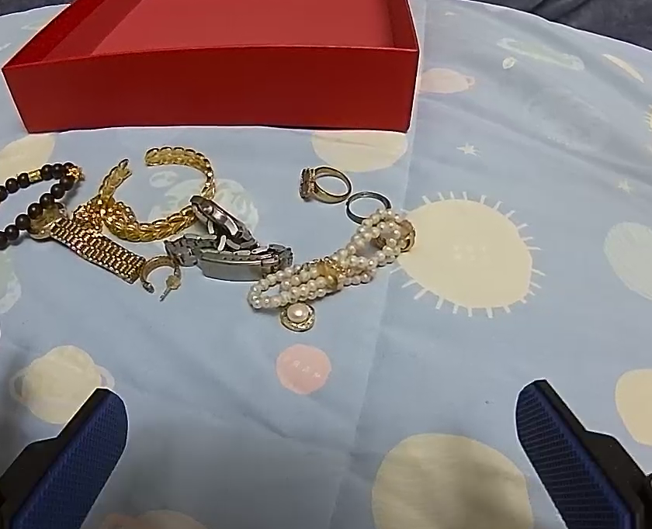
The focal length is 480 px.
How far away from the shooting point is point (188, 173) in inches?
9.05

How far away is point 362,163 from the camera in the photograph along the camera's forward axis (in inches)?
9.21

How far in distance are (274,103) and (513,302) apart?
0.156 m

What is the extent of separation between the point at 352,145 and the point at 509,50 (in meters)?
0.172

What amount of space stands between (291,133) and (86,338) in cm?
14.7

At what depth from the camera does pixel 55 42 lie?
26.6cm

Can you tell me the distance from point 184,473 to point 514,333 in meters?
0.130

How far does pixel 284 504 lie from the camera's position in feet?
0.445

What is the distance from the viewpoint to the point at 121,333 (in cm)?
17.3

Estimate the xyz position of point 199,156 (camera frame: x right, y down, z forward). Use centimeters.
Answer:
(-6.3, -5.4, 22.9)

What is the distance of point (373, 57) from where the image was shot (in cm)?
21.7

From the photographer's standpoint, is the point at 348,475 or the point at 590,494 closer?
the point at 590,494

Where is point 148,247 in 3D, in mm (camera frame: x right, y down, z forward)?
(-78, -7, 201)

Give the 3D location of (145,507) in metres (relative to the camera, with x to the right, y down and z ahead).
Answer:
(-0.058, 0.079, 0.132)

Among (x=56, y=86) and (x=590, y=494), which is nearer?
(x=590, y=494)

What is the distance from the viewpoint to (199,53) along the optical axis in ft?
0.722

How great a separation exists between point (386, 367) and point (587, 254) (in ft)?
0.369

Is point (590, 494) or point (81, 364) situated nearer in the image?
point (590, 494)

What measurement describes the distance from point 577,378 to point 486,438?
0.046 metres

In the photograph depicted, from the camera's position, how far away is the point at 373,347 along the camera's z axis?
17.2cm

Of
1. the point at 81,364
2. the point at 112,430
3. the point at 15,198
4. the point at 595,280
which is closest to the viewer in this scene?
the point at 112,430

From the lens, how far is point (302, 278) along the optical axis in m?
0.179

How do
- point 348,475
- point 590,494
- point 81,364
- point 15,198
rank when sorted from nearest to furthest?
point 590,494 < point 348,475 < point 81,364 < point 15,198
